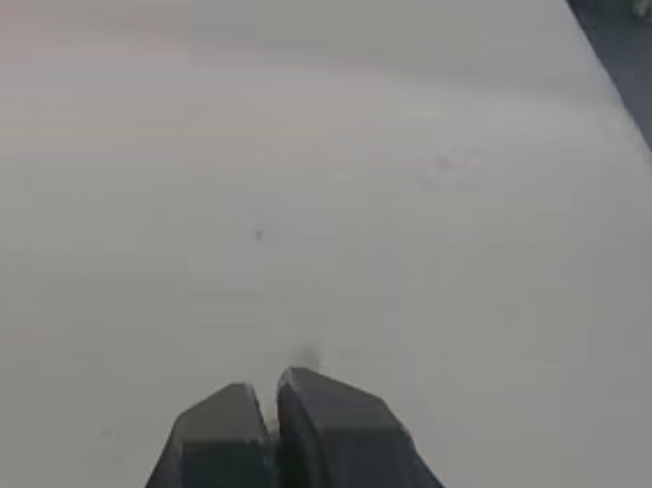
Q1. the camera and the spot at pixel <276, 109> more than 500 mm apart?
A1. no

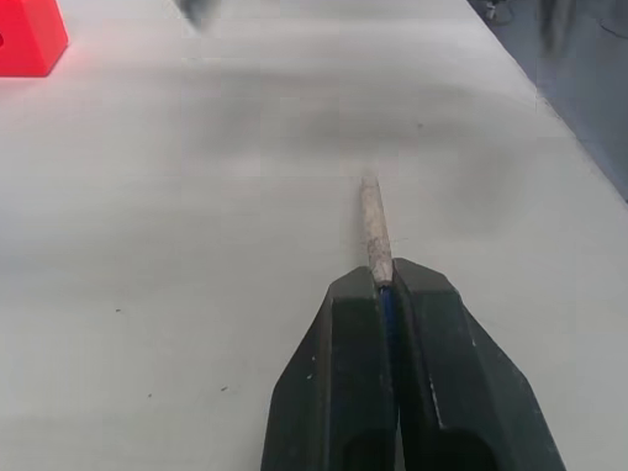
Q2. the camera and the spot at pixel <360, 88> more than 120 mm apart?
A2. yes

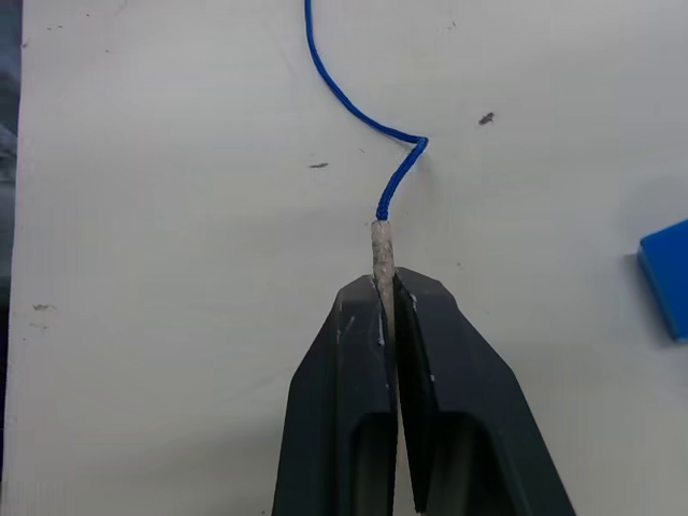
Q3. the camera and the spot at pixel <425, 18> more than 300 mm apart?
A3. no

